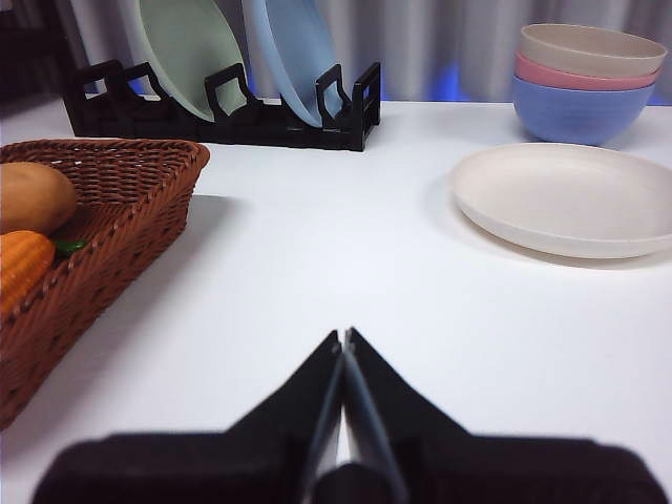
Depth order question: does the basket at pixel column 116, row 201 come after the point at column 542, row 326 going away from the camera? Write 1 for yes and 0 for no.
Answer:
1
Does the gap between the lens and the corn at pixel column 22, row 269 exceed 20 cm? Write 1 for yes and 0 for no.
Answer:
1
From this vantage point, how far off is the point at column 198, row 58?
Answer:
About 62.3 cm.
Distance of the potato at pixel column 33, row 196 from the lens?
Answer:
About 33.7 cm.
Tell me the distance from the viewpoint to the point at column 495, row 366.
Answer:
About 26.7 cm.
